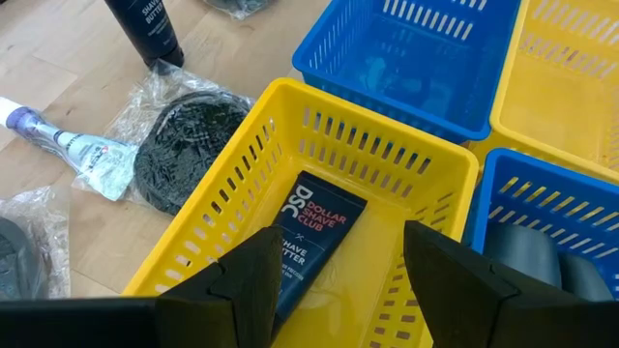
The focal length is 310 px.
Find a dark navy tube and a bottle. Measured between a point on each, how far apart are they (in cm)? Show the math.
Dark navy tube: at (321, 211), depth ≈ 18.5 cm
Bottle: at (140, 14), depth ≈ 19.7 cm
Gap across the image ≈ 16.8 cm
Depth gap = 19.7 - 18.5 = 1.2 cm
Straight-line distance = sqrt(gap across the image^2 + depth gap^2) = sqrt(16.8^2 + 1.2^2) = 16.8 cm
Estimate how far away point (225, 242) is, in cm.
17.2
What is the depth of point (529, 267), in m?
0.14
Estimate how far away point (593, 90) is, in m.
0.25
